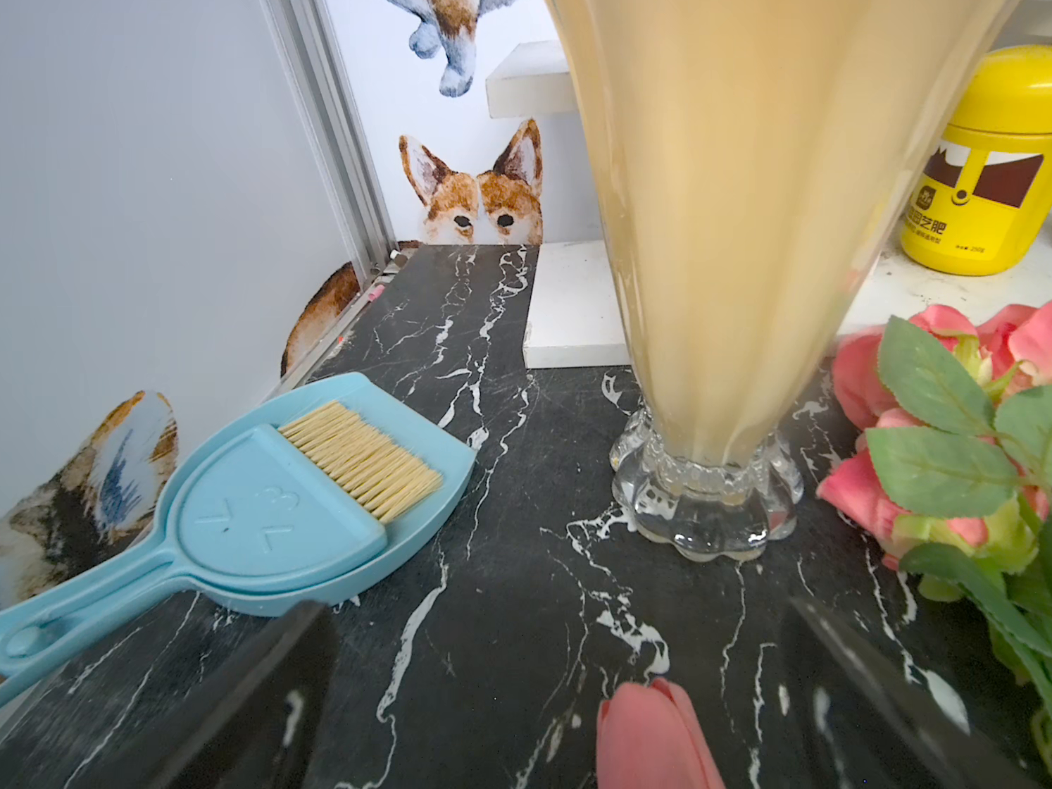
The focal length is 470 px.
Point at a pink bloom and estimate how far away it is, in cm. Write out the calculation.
Location: (653, 753)
Edge pixels: (596, 734), (702, 734)
Apparent size = 702 − 596 = 106 px
Physical size ≈ 3.1 cm
Depth = focal length × physical size ÷ apparent size = 470 × 3.1 ÷ 106 = 13.7 cm
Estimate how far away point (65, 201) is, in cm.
25.1
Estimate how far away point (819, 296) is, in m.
0.135
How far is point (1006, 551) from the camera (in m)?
0.169
